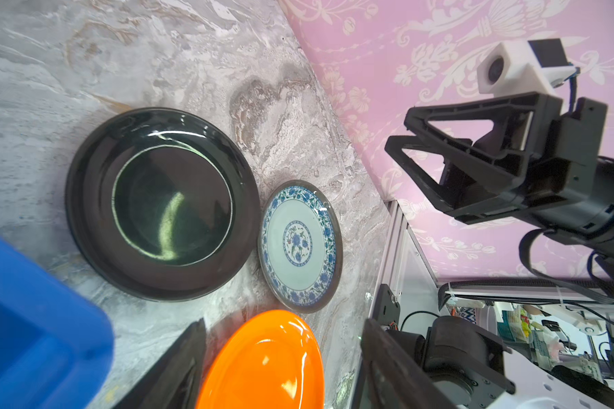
how should the end effector move to reach the plastic bin near [12, 301], relative to itself
Give it in inches. Number only. Count right and up and forward as positive.

(-3.3, 1.2, -0.5)

How far does the glossy black plate near [168, 205] sit to either side of the jaws, in inches? Number only. Count right as positive.

-3.9

Would moving the gripper 3 in in its pointing direction leave it still before the glossy black plate near [168, 205]? (yes/no)

Yes

